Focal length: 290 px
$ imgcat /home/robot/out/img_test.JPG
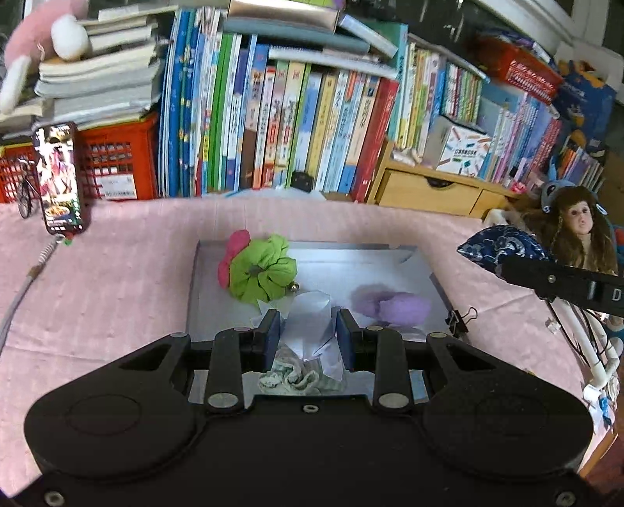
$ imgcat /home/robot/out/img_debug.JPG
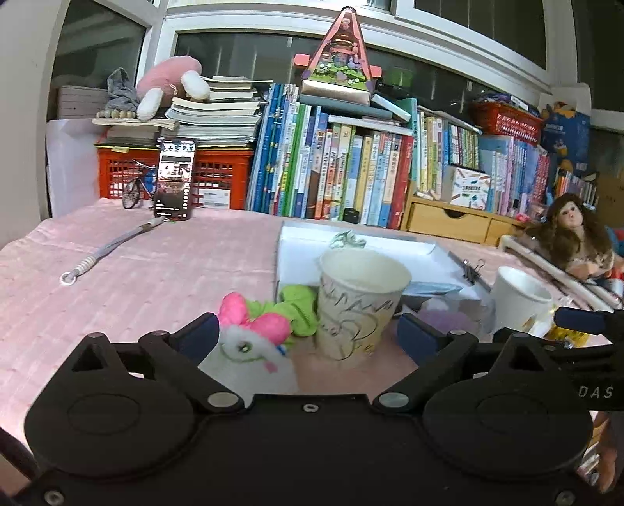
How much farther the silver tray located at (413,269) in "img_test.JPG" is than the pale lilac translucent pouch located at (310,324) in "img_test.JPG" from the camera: 256 millimeters.
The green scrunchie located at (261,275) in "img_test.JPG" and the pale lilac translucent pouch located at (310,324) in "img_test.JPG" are 166 millimeters apart.
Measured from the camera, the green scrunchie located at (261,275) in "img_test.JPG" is 294 millimeters away.
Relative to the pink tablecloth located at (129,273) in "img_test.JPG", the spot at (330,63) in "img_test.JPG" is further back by 67 millimeters.
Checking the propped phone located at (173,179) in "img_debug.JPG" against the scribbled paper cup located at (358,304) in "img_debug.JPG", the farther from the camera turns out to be the propped phone.
